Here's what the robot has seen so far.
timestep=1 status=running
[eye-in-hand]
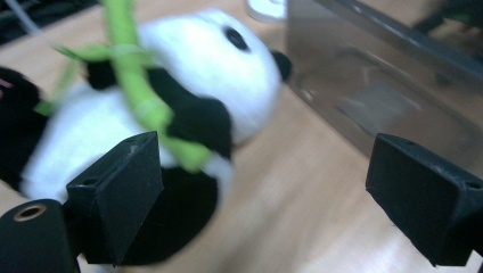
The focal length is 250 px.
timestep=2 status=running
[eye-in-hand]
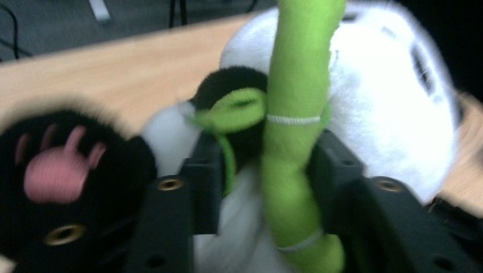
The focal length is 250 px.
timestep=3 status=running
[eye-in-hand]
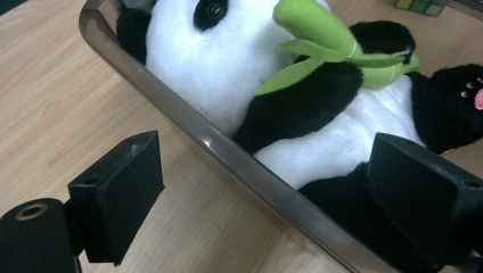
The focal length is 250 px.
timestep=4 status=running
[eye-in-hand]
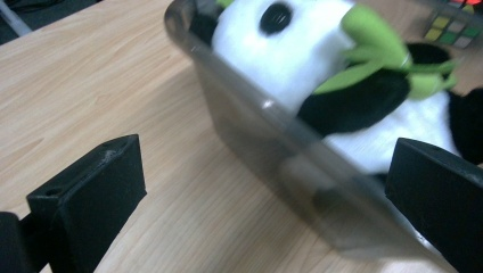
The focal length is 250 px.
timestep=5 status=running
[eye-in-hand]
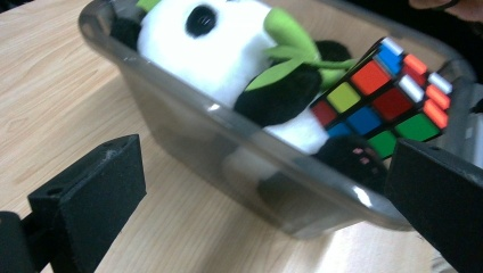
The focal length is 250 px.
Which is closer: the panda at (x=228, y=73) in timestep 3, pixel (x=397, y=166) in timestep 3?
pixel (x=397, y=166) in timestep 3
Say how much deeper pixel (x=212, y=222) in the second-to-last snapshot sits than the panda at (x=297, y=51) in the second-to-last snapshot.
approx. 0.066 m
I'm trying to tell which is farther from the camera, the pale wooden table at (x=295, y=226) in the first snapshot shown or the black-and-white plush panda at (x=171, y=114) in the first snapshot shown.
the pale wooden table
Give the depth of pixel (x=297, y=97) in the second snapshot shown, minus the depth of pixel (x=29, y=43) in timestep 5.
-0.232 m
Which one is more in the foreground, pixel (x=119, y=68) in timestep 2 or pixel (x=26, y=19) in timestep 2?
pixel (x=119, y=68) in timestep 2
